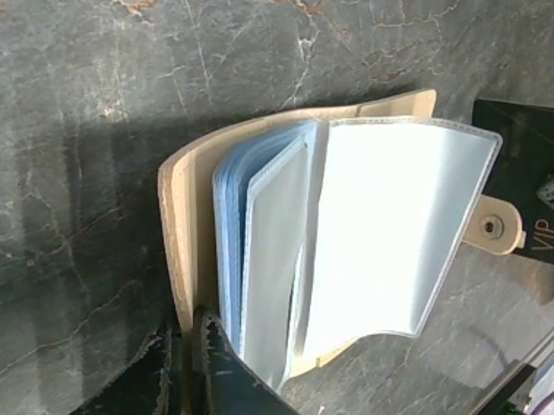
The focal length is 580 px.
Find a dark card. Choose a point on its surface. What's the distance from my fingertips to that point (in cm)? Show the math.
Where the fingertips would meet: at (188, 324), depth ≈ 14.9 cm
Dark card: at (545, 141), depth ≈ 26.1 cm
Forward = object depth - fingertip depth = 26.1 - 14.9 = 11.2 cm
Right of the fingertips ≈ 16.3 cm
Down from the fingertips ≈ -6.9 cm
Total distance = √(forward² + right² + down²) = √(11.2² + 16.3² + (-6.9)²) = 20.9 cm
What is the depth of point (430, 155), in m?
0.186
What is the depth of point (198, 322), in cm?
13.3
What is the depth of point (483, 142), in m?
0.184
